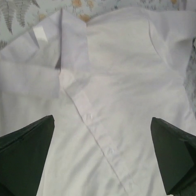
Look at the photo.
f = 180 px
if the hand moves 30 cm straight ahead, does it still fall short of the collar located at <65, 61> -> no
Compared with the jaws, is the collar located at <65, 61> on the left or the right? Use a full sentence. -> Aligning the TCP with the collar located at <65, 61> requires a shift to the left.
